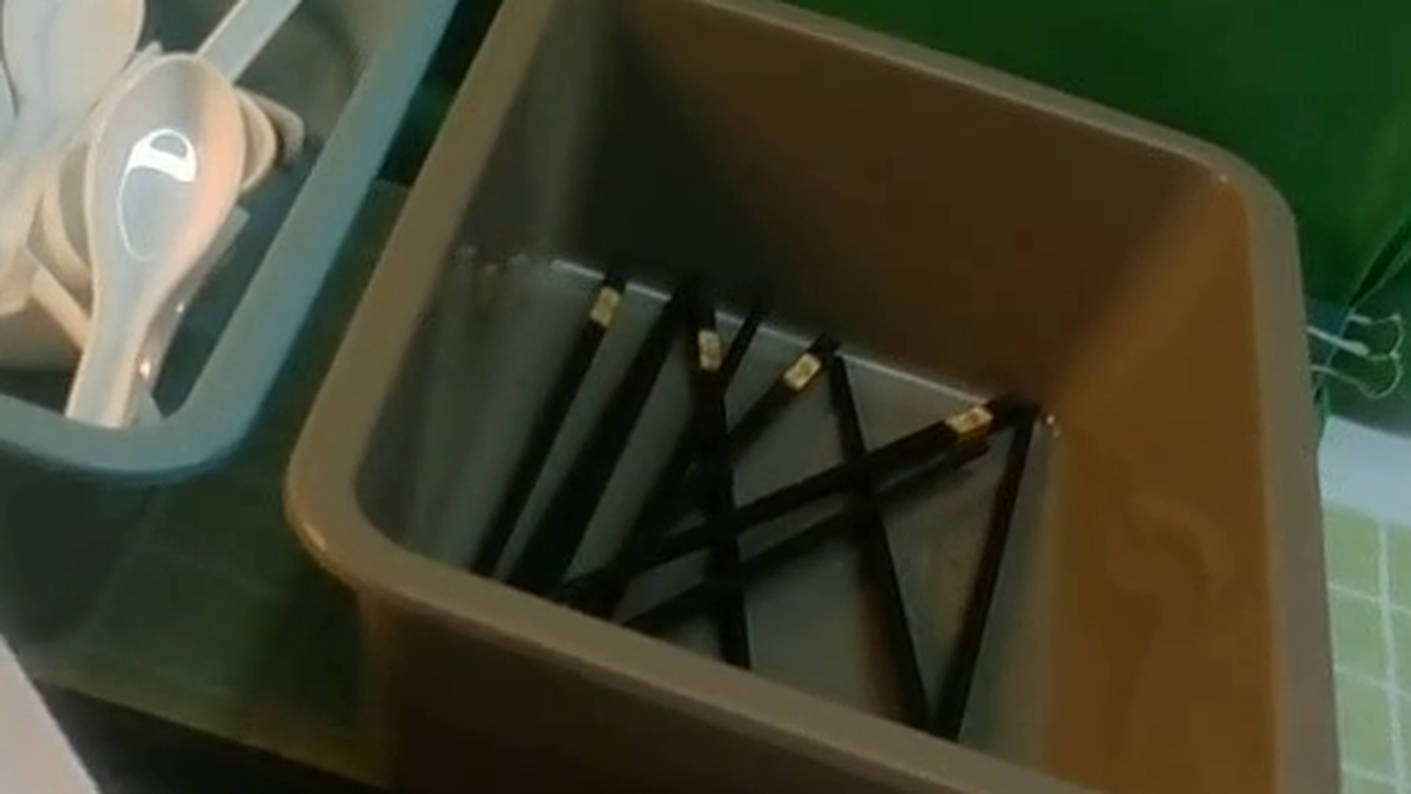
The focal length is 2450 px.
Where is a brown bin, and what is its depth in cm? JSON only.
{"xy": [1027, 250], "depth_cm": 71.4}
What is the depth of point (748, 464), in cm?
70.0
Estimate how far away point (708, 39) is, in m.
0.695
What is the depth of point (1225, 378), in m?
0.642
